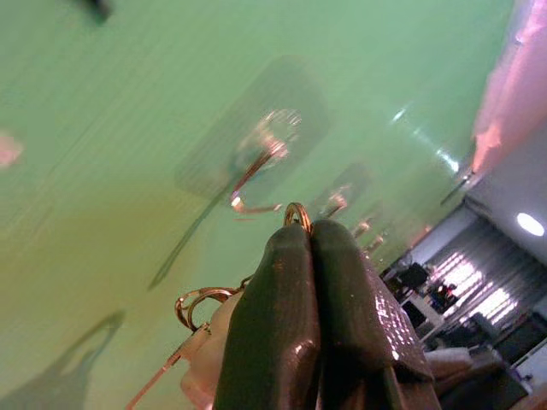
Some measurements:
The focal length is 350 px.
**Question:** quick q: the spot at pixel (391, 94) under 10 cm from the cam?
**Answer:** No

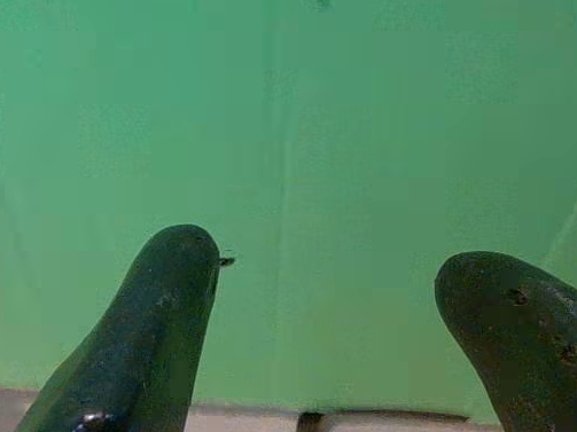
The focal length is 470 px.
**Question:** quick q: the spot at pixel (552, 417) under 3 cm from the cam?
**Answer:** No

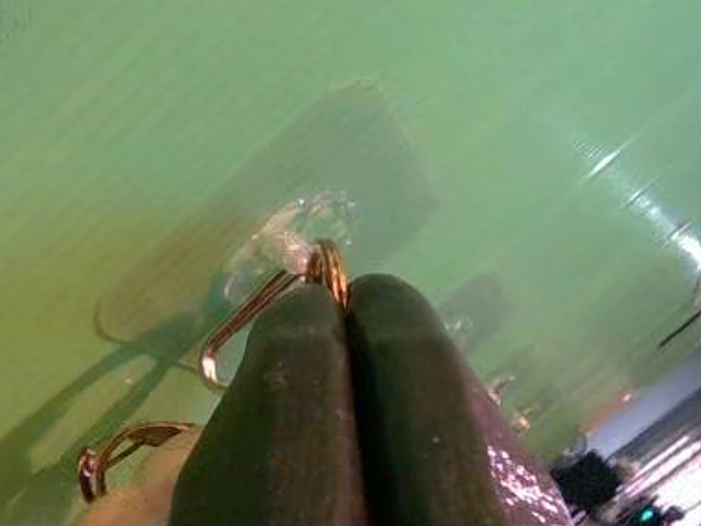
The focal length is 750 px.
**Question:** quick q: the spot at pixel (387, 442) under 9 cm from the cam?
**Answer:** Yes

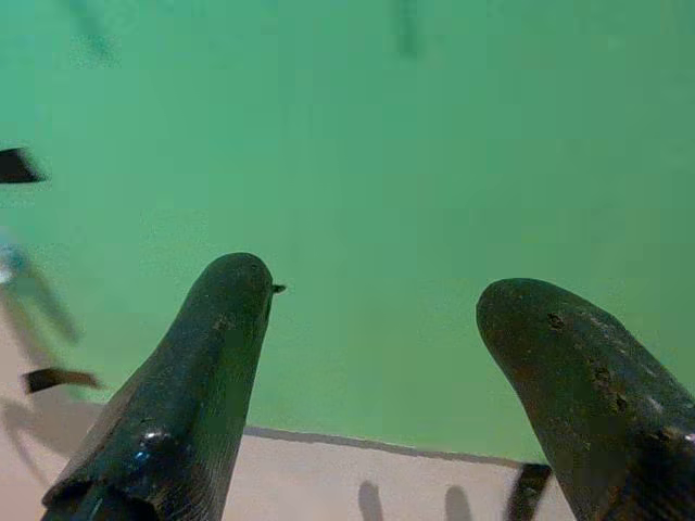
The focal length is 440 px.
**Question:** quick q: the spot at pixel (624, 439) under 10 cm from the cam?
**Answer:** Yes

